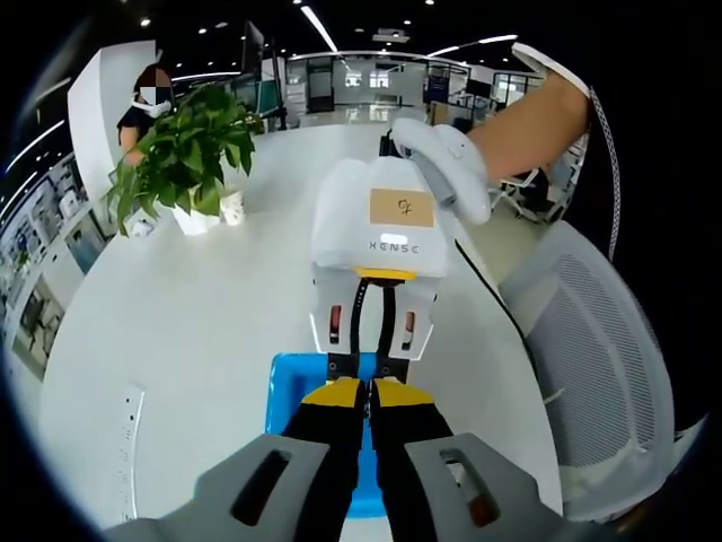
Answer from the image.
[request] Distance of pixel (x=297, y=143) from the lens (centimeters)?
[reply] 101.0 centimeters
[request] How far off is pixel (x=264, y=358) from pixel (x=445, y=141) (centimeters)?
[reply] 30.1 centimeters
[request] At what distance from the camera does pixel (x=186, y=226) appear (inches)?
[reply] 18.0 inches
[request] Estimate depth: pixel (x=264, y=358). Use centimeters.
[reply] 27.5 centimeters
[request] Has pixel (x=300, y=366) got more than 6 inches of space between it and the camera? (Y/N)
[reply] Y
